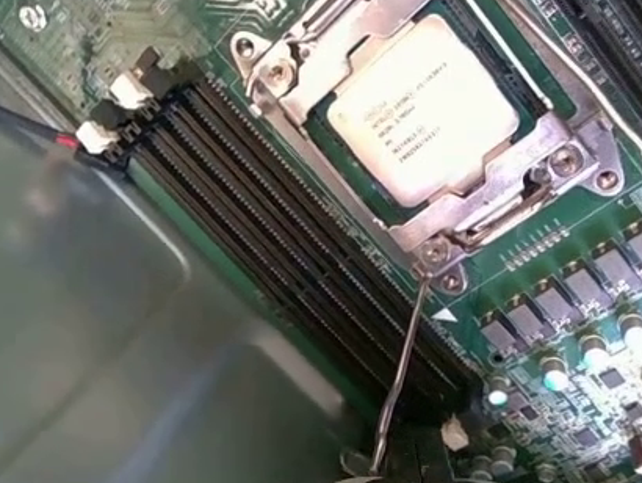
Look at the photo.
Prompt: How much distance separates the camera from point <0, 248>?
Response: Around 6.7 in

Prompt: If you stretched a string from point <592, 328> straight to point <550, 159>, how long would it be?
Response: Around 2.4 in

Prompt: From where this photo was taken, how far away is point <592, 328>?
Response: Around 7.4 in

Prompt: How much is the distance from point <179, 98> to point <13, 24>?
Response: Around 2.4 in

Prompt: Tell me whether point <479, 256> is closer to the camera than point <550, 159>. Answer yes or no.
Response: No

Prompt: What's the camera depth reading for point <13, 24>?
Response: Around 8.1 in

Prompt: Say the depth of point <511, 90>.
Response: Around 6.5 in

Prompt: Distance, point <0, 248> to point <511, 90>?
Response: Around 5.6 in

